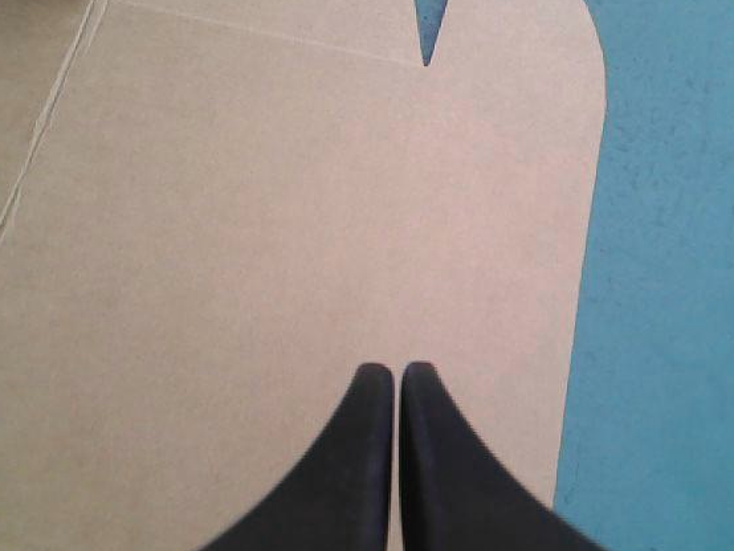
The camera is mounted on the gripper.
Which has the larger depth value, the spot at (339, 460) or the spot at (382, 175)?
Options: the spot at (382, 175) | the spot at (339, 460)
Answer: the spot at (382, 175)
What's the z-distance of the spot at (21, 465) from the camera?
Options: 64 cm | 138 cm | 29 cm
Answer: 29 cm
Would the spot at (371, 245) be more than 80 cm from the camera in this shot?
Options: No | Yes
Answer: No
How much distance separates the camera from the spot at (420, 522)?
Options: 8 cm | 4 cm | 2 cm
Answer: 8 cm
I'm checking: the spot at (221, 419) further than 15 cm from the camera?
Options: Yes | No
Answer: Yes
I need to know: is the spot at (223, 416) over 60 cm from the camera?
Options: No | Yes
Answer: No
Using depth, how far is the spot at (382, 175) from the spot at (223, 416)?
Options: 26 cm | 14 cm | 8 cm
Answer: 14 cm
